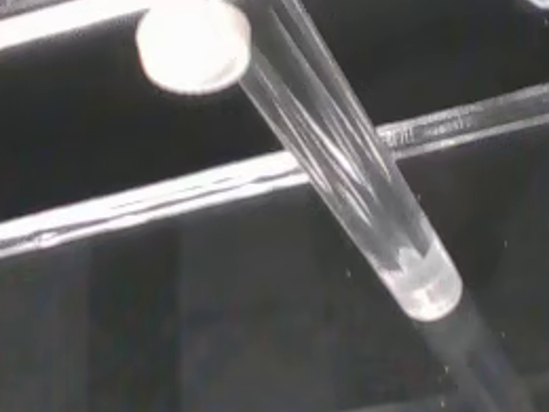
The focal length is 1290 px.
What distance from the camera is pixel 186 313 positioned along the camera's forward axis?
1.076 ft

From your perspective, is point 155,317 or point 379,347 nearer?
point 379,347

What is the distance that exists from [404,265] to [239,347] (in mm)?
59

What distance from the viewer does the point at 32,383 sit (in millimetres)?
335

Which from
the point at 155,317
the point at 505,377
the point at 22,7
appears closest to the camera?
the point at 22,7

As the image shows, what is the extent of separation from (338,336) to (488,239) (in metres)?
0.043

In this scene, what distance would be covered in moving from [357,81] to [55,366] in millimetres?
108

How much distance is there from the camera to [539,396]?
0.940 ft

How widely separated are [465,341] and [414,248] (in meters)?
0.036

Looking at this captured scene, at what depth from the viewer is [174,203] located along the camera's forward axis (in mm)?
344

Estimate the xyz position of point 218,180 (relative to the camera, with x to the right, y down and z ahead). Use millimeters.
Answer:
(-15, -7, 342)

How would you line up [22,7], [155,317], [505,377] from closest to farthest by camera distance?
[22,7] < [505,377] < [155,317]

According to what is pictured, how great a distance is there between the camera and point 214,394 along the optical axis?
1.033ft

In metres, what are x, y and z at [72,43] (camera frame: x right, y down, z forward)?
(-0.058, -0.047, 0.383)

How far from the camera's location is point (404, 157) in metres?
0.326

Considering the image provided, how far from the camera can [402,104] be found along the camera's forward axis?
336 millimetres

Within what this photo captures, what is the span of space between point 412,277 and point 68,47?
5.81 inches

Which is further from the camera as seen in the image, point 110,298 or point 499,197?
point 110,298

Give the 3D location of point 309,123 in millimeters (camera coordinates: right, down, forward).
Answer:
(6, -14, 226)

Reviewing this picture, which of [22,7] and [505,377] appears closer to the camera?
[22,7]

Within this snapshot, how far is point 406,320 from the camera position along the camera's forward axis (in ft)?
1.002

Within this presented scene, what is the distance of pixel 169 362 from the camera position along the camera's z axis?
1.061 feet

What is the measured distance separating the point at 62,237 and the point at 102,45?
62mm
